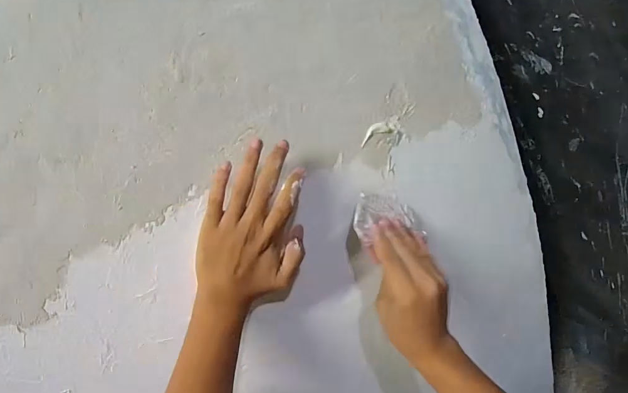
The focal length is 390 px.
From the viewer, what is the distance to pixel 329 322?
1.480 feet

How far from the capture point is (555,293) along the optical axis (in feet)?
3.489

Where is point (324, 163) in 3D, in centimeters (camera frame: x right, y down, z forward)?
(1.2, -3.6, 41.9)

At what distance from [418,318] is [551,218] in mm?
667

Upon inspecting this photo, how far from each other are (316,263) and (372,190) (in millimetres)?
106

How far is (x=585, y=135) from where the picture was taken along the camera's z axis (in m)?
0.559

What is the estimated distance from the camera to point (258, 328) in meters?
0.421

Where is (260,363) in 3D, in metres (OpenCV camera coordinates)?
(-0.066, 0.197, 0.425)

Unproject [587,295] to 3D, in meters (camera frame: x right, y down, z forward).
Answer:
(0.784, 0.270, 0.871)

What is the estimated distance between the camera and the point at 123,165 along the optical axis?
337 millimetres

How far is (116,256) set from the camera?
13.56 inches

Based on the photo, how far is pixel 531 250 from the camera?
23.14 inches

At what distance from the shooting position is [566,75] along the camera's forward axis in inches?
19.91

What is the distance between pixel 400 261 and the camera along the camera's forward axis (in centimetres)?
36.9

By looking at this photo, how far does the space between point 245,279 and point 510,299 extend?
19.05 inches

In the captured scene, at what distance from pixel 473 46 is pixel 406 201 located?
23.9 cm
